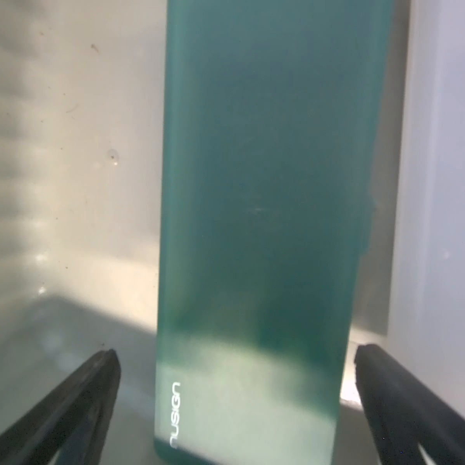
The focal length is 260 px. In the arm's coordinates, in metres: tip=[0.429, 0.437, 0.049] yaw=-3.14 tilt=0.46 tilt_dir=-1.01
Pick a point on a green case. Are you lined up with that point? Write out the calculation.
Green case: at (275, 66)
Going straight down, the gripper lands at: (233, 372)
Gap right in the picture: about 0.013 m
Gap up in the picture: about 0.098 m
Picture right, in the arm's axes = (cos(yaw), sin(yaw)) = (cos(-3.14), sin(-3.14)) = (-1.000, -0.002)
Picture up, in the arm's axes = (-sin(yaw), cos(yaw)) = (0.002, -1.000)
Move = gap right * picture right + gap up * picture up = 0.013 * (-1.000, -0.002) + 0.098 * (0.002, -1.000) = (-0.013, -0.098) m
Target = tip + move = (0.429, 0.437) + (-0.013, -0.098) = (0.416, 0.339) m
Length of the move = sqrt((-0.013)^2 + (-0.098)^2) = 0.099 m
Lined up (within 0.02 m)? 0.099 >= 0.02, so no
